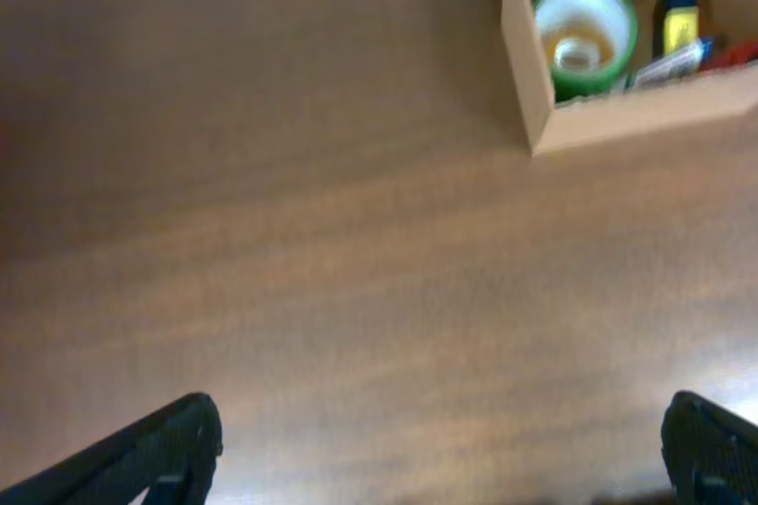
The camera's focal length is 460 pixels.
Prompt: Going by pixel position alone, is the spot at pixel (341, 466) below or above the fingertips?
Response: below

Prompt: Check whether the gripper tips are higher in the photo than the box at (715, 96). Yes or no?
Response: no

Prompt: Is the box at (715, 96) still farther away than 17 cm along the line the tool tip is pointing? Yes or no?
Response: yes

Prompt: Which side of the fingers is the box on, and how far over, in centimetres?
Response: 20.3 right

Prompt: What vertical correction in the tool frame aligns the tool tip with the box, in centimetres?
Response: 2.9 up

